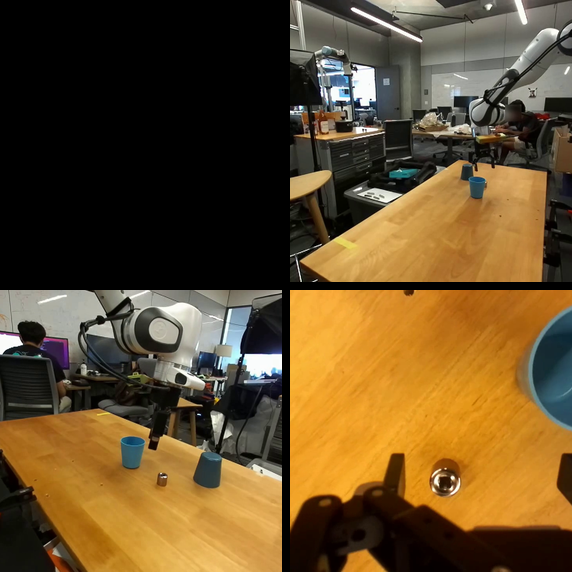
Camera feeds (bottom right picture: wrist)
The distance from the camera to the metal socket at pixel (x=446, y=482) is twenty-five centimetres.
